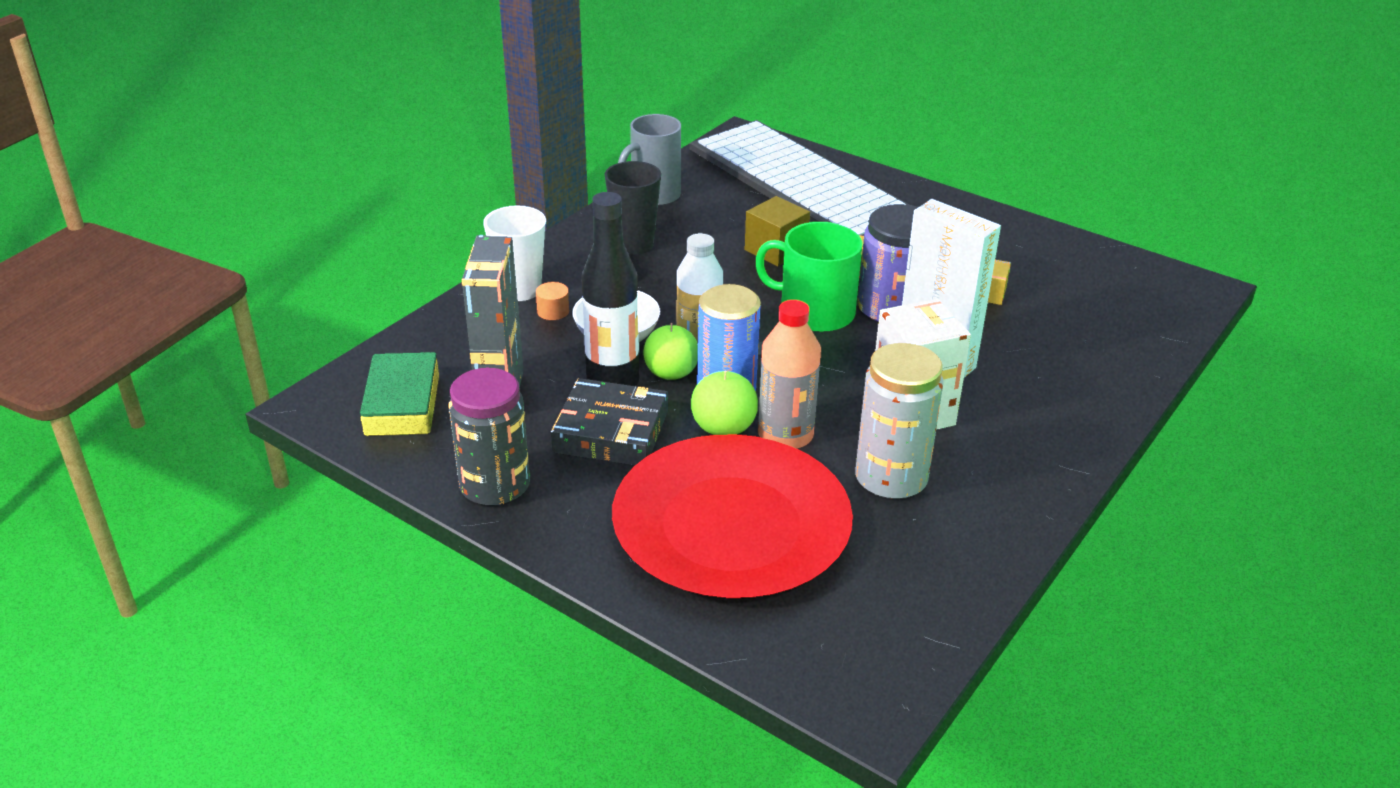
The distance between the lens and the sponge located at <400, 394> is 1.41 m.
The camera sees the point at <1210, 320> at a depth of 1.60 m.
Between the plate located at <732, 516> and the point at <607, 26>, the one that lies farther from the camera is the point at <607, 26>.
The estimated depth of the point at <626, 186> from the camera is 1.64 m.
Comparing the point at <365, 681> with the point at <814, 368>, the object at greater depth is the point at <365, 681>.
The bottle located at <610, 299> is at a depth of 1.39 m.
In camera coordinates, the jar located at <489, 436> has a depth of 1.26 m.
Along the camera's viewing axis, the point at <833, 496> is 1.31 m out.
